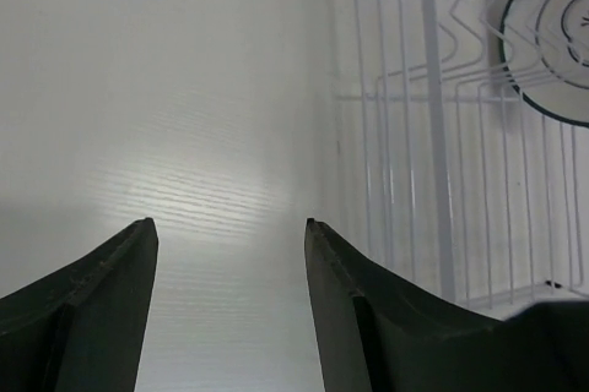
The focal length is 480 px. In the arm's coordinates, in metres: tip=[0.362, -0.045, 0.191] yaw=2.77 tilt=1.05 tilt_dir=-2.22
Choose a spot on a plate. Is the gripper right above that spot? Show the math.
Plate: at (568, 42)
Where the gripper would land: (116, 228)
Offset right in the image ≈ 0.388 m
Offset up in the image ≈ 0.165 m
Image right, in the arm's axes = (cos(yaw), sin(yaw)) = (cos(2.77), sin(2.77)) = (-0.932, 0.363)
Image up, in the arm's axes = (-sin(yaw), cos(yaw)) = (-0.363, -0.932)
Move = offset right × image right + offset up × image up = 0.388 × (-0.932, 0.363) + 0.165 × (-0.363, -0.932) = (-0.422, -0.013) m
Goal = tip + move = (0.362, -0.045) + (-0.422, -0.013) = (-0.060, -0.058) m
Distance to move = √((-0.422)² + (-0.013)²) = 0.422 m
Lined up (within 0.02 m)? 0.422 ≥ 0.02, so no
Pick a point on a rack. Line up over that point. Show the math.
Rack: at (500, 206)
Where the gripper would land: (116, 228)
Offset right in the image ≈ 0.368 m
Offset up in the image ≈ 0.018 m
Image right, in the arm's axes = (cos(yaw), sin(yaw)) = (cos(2.77), sin(2.77)) = (-0.932, 0.363)
Image up, in the arm's axes = (-sin(yaw), cos(yaw)) = (-0.363, -0.932)
Move = offset right × image right + offset up × image up = 0.368 × (-0.932, 0.363) + 0.018 × (-0.363, -0.932) = (-0.350, 0.117) m
Goal = tip + move = (0.362, -0.045) + (-0.350, 0.117) = (0.012, 0.072) m
Distance to move = √((-0.350)² + 0.117²) = 0.369 m
Lined up before the move (within 0.02 m)? 0.369 ≥ 0.02, so no
